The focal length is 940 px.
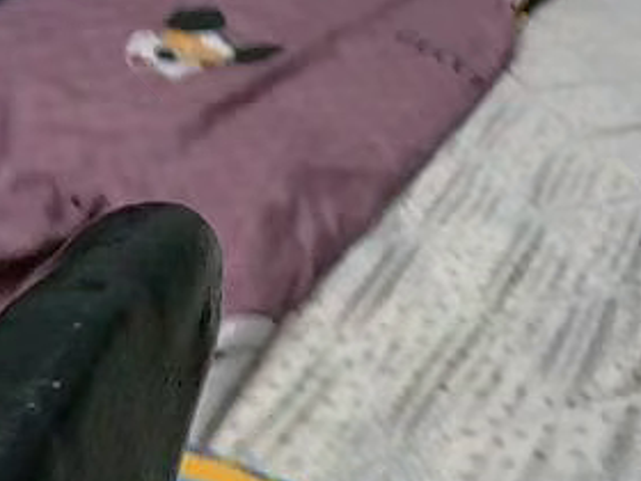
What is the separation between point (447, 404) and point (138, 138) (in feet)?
1.02

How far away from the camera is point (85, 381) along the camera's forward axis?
7.0 cm

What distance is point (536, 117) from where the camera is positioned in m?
0.79

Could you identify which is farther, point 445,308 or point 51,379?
point 445,308

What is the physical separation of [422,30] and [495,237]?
0.28 metres

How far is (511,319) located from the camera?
58.2 cm

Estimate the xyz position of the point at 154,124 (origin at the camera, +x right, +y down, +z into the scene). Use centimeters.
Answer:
(-12.2, -8.6, 71.0)

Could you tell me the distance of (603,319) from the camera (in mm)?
580

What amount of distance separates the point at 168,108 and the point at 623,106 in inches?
15.47

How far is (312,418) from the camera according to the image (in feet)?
1.71

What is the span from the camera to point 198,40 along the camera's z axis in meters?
0.85

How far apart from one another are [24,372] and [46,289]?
0.01 meters

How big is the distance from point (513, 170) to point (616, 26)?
321 millimetres

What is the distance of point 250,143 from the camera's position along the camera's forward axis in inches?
26.92

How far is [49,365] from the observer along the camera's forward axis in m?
0.07

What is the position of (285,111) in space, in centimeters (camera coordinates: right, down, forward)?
(-2.7, -10.1, 73.1)

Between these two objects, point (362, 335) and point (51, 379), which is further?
point (362, 335)

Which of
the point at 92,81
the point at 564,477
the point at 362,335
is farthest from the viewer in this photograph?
the point at 92,81

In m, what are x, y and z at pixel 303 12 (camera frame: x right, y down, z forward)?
(-0.016, -0.217, 0.887)

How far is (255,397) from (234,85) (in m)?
0.31

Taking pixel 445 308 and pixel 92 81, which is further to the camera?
pixel 92 81

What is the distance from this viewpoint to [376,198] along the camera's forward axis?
2.186ft

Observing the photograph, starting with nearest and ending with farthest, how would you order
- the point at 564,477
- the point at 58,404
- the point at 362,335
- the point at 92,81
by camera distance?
1. the point at 58,404
2. the point at 564,477
3. the point at 362,335
4. the point at 92,81
